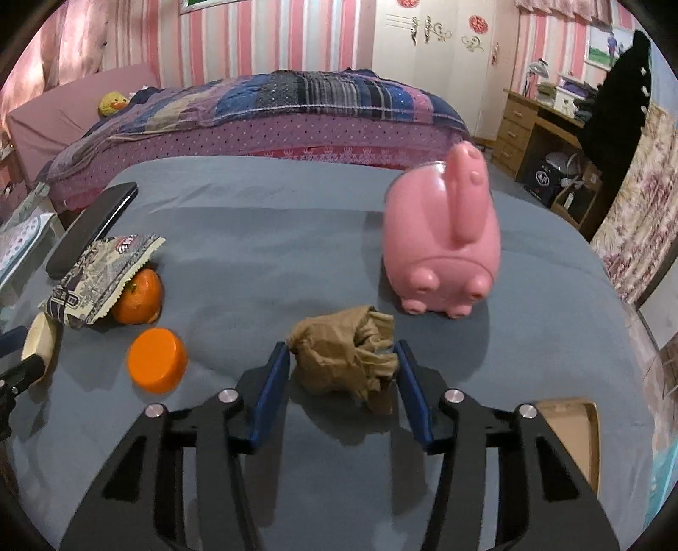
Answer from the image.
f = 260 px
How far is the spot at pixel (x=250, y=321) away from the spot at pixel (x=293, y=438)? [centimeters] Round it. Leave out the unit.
7
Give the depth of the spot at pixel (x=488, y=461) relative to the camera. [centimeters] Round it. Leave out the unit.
9
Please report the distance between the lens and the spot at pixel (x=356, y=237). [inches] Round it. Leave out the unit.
8
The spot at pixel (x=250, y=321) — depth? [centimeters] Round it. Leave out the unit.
15
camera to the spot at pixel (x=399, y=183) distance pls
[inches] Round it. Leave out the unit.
6
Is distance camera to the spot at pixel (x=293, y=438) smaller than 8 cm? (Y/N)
N
